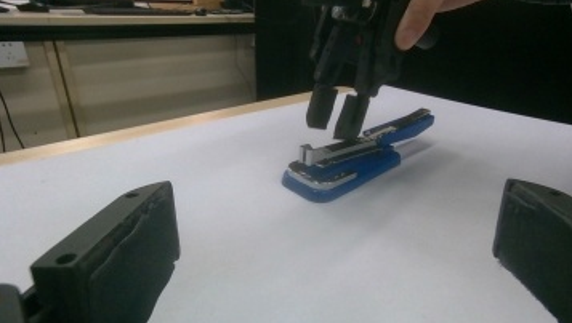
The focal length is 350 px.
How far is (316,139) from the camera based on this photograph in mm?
435

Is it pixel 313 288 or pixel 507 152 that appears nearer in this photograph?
pixel 313 288

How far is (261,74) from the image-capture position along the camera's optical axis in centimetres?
153.0

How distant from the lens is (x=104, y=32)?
1.30 meters

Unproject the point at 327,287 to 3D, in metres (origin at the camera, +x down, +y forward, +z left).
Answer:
(0.077, 0.210, -0.026)

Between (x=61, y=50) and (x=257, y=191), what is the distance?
1296 millimetres

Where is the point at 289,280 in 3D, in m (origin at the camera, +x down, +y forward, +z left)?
(0.074, 0.214, -0.002)

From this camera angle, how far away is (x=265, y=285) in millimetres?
211

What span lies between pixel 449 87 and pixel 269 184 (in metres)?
0.70

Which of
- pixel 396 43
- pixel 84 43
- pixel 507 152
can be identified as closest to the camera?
pixel 396 43

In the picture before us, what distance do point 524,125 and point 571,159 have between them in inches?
5.00

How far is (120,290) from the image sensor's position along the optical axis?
68 millimetres

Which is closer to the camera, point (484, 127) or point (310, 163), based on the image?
point (310, 163)

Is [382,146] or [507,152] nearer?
[382,146]

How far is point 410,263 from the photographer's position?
229 mm

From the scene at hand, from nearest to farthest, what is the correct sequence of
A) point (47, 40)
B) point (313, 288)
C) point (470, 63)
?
point (313, 288)
point (470, 63)
point (47, 40)

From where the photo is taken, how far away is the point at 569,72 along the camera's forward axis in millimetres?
678

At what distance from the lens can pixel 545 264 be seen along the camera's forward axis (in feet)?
0.25

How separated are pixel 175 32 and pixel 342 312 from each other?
58.21 inches

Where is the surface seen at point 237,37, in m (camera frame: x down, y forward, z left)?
(-0.588, 1.680, 0.226)

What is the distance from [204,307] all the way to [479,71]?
83.0cm

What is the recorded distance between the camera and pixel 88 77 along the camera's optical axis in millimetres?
1353

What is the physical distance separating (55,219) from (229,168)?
0.496ft
